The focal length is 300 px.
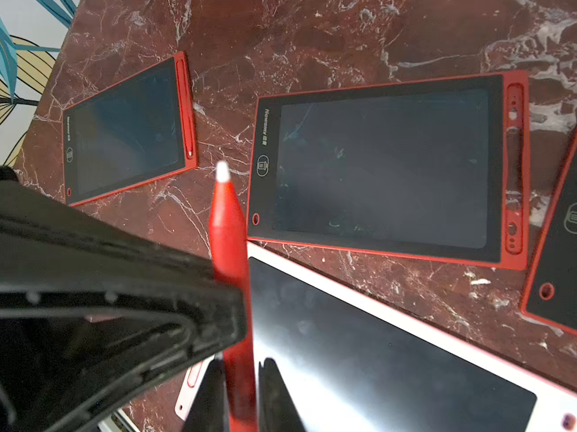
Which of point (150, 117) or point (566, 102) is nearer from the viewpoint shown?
point (566, 102)

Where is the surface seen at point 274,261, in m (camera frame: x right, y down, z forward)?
(-0.016, 0.041, 0.299)

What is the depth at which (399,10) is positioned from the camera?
0.957 ft

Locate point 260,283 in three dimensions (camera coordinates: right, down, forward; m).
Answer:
(-0.030, 0.062, 0.300)

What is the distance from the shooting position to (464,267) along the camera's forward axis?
265 mm

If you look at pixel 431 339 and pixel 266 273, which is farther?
pixel 266 273

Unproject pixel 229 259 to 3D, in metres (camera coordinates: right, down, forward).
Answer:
(-0.015, 0.010, 0.074)

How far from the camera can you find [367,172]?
0.935 ft

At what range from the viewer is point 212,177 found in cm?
32.8

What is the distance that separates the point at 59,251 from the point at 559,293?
0.304 m

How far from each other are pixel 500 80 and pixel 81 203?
18.58 inches

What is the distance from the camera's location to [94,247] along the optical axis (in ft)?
0.228

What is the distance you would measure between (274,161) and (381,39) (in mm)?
144

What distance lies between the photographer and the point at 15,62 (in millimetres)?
411

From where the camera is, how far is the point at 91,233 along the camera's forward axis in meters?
0.072

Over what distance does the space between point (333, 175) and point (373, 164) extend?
35 millimetres

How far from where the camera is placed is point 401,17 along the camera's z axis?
0.291 m

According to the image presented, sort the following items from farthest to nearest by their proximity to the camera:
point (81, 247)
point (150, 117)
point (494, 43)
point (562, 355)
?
point (150, 117) > point (494, 43) > point (562, 355) > point (81, 247)

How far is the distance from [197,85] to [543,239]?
0.345 m

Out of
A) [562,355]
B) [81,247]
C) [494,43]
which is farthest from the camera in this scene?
[494,43]

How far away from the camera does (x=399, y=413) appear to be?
0.264 metres

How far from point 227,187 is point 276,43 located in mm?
302

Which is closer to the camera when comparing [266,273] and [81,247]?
[81,247]
